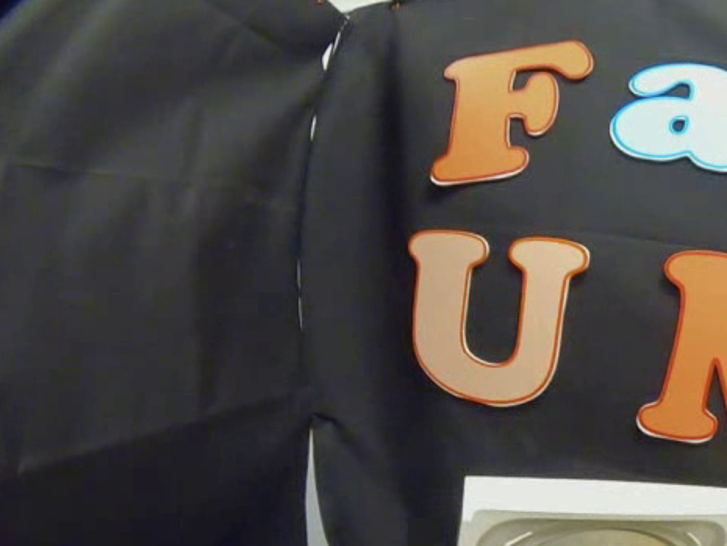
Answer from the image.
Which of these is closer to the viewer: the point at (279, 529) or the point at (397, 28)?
point at (279, 529)
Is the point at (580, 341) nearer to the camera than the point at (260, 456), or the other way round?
point at (580, 341)
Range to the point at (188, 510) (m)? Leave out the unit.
0.671
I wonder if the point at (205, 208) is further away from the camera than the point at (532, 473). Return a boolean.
True
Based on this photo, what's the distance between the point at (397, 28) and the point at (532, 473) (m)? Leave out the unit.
1.070
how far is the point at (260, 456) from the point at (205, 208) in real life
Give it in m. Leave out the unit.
0.471
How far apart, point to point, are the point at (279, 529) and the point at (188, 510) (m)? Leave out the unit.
0.274
